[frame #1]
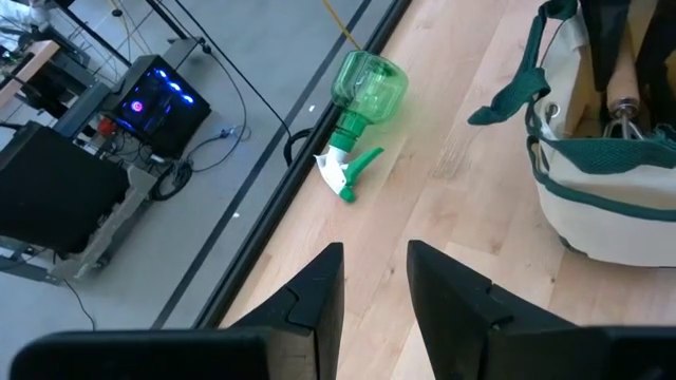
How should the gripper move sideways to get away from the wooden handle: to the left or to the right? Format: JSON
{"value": "left"}

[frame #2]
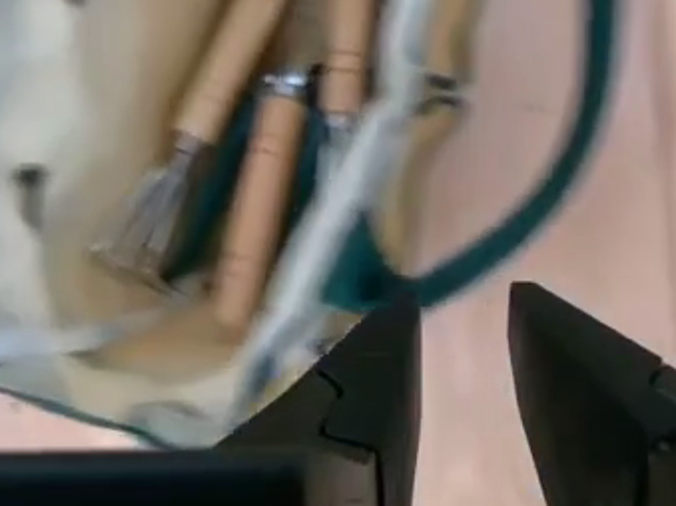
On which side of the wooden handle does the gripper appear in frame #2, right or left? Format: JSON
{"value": "right"}

